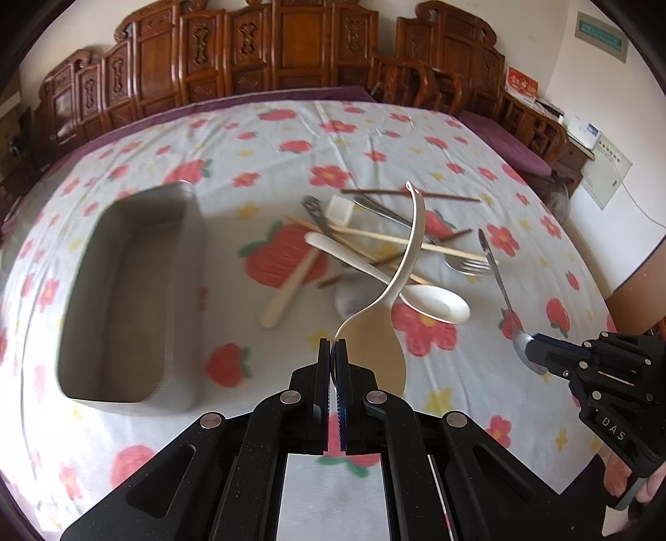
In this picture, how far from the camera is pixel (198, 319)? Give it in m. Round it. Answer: 0.19 metres
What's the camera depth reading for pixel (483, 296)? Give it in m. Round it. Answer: 0.23 metres
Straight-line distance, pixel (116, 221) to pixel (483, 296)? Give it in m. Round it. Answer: 0.40 metres
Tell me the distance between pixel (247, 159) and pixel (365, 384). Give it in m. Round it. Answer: 0.35 metres
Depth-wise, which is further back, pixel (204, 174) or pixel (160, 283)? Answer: pixel (204, 174)
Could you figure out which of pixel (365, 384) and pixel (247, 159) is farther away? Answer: pixel (247, 159)
